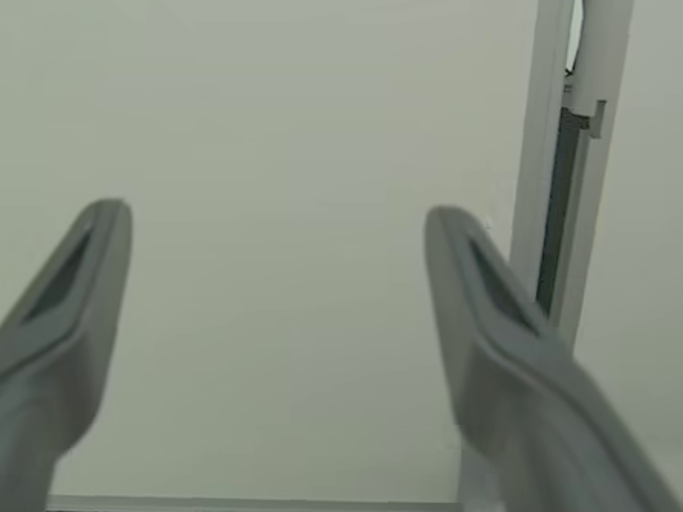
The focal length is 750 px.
1. Which is farther out, the point at (448, 500) or the point at (327, 252)?
The point at (448, 500)
2. How far off is the point at (343, 208) from whoever took this picture? Answer in centimeters. Roughly is fine. Write numbers in words.
Sixty-seven centimetres
3. Please tell me the depth of the point at (384, 314) as seen from the camera. Answer in centimeters. Roughly is fine. Write numbers in words.
Seventy-one centimetres
